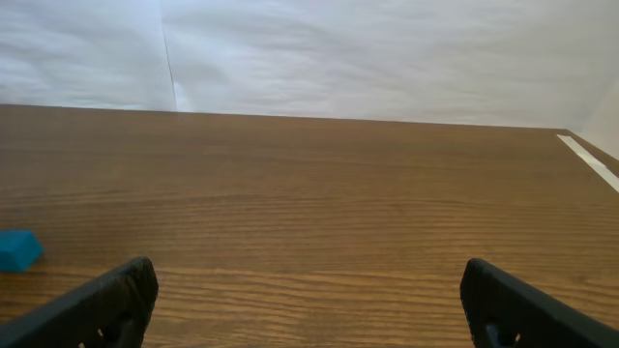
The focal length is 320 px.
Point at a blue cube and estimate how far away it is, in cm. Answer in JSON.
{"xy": [17, 249], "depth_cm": 28.7}
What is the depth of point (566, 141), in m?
0.62
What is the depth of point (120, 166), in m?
0.45
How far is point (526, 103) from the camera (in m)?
0.63
